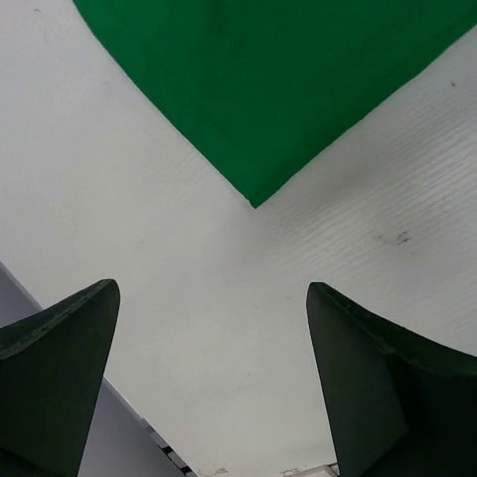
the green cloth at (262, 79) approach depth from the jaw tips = 127 mm
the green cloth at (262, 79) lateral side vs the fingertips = right
